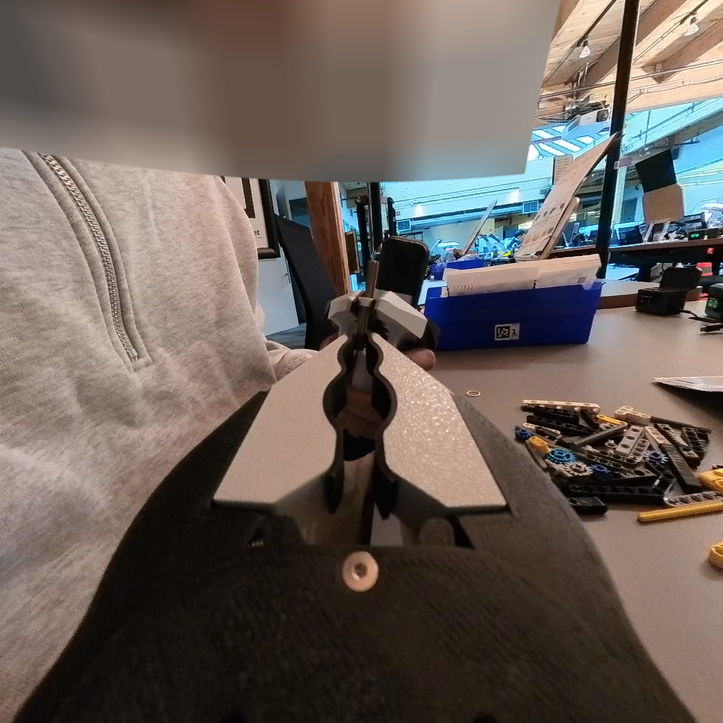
the spot at (184, 419) vs the spot at (686, 17) farther = the spot at (686, 17)
the spot at (311, 335)/the spot at (46, 366) farther from lens = the spot at (311, 335)
measured depth of the spot at (624, 508) = 20.3 cm
the spot at (375, 210) range from camera = 77.8 cm
the spot at (311, 335) → the spot at (46, 366) length = 107.3 cm
